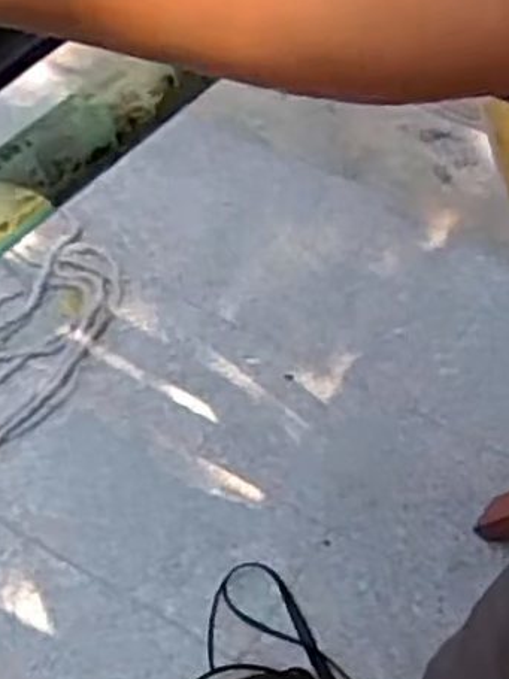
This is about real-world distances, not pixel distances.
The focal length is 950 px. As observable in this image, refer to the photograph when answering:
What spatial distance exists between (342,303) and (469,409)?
36.5 centimetres

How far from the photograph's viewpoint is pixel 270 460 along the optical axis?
1749 mm

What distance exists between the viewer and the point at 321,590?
156.2cm

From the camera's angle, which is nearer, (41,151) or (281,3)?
(281,3)

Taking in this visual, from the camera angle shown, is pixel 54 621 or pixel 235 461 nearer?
pixel 54 621

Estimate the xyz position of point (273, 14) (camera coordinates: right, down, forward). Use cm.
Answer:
(0.9, -13.1, 40.9)

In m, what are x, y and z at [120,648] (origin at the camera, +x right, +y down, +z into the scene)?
(-0.223, 0.512, 1.537)

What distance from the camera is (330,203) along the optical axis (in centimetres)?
208.8

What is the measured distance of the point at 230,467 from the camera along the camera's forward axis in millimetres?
1740

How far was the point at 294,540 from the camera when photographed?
162.4 cm

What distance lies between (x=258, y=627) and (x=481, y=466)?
1.681 ft

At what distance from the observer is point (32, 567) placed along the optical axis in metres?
1.63

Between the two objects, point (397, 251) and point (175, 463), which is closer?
point (175, 463)

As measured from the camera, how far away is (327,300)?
6.492ft

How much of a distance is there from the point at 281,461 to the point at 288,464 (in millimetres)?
17

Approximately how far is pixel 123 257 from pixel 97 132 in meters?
1.45

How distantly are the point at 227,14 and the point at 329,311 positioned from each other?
156.0 cm

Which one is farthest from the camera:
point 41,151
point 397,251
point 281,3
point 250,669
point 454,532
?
point 397,251

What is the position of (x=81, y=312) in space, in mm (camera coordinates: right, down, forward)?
(-352, -47, 2008)

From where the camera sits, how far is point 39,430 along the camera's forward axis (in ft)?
5.93

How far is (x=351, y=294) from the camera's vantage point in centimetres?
198.5

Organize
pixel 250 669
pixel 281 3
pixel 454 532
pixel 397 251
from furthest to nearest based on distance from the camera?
pixel 397 251, pixel 454 532, pixel 250 669, pixel 281 3

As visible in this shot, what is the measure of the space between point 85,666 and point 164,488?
0.35m
